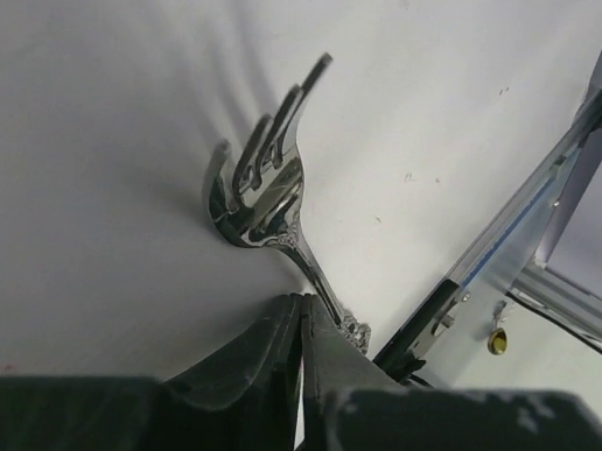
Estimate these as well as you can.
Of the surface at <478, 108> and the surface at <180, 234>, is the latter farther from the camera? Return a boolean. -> False
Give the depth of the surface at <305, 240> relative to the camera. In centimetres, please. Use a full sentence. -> Looking through the camera, the surface at <305, 240> is about 12.6 cm away.
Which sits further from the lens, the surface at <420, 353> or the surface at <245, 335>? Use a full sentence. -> Of the two, the surface at <245, 335> and the surface at <420, 353>, the farther is the surface at <420, 353>.
